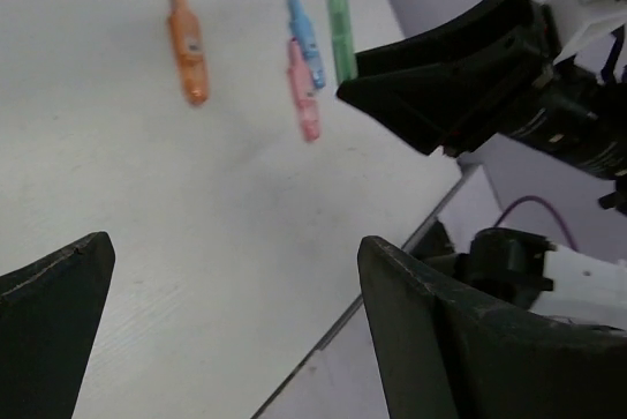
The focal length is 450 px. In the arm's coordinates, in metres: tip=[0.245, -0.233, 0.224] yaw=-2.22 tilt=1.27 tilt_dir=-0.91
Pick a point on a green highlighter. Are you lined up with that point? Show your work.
Green highlighter: at (346, 67)
Going straight down, the gripper lands at: (47, 287)
Error right in the picture ≈ 0.138 m
Error up in the picture ≈ 0.147 m
Picture right, in the arm's axes = (cos(yaw), sin(yaw)) = (cos(-2.22), sin(-2.22)) = (-0.605, -0.797)
Picture up, in the arm's axes = (-sin(yaw), cos(yaw)) = (0.797, -0.605)
Move = error right × picture right + error up × picture up = 0.138 × (-0.605, -0.797) + 0.147 × (0.797, -0.605) = (0.034, -0.199) m
New position = tip + move = (0.245, -0.233) + (0.034, -0.199) = (0.279, -0.432) m
Distance to move = √(0.034² + (-0.199)²) = 0.202 m
Lined up (within 0.02 m)? 0.202 ≥ 0.02, so no
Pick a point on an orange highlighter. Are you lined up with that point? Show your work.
Orange highlighter: at (182, 21)
Going straight down, the gripper lands at: (47, 287)
Error right in the picture ≈ 0.080 m
Error up in the picture ≈ 0.237 m
Picture right, in the arm's axes = (cos(yaw), sin(yaw)) = (cos(-2.22), sin(-2.22)) = (-0.605, -0.797)
Picture up, in the arm's axes = (-sin(yaw), cos(yaw)) = (0.797, -0.605)
Move = error right × picture right + error up × picture up = 0.080 × (-0.605, -0.797) + 0.237 × (0.797, -0.605) = (0.140, -0.207) m
New position = tip + move = (0.245, -0.233) + (0.140, -0.207) = (0.385, -0.440) m
Distance to move = √(0.140² + (-0.207)²) = 0.250 m
Lined up (within 0.02 m)? 0.250 ≥ 0.02, so no
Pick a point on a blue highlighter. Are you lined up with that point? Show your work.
Blue highlighter: at (300, 24)
Going straight down, the gripper lands at: (47, 287)
Error right in the picture ≈ 0.228 m
Error up in the picture ≈ 0.302 m
Picture right, in the arm's axes = (cos(yaw), sin(yaw)) = (cos(-2.22), sin(-2.22)) = (-0.605, -0.797)
Picture up, in the arm's axes = (-sin(yaw), cos(yaw)) = (0.797, -0.605)
Move = error right × picture right + error up × picture up = 0.228 × (-0.605, -0.797) + 0.302 × (0.797, -0.605) = (0.103, -0.364) m
New position = tip + move = (0.245, -0.233) + (0.103, -0.364) = (0.348, -0.597) m
Distance to move = √(0.103² + (-0.364)²) = 0.378 m
Lined up (within 0.02 m)? 0.378 ≥ 0.02, so no
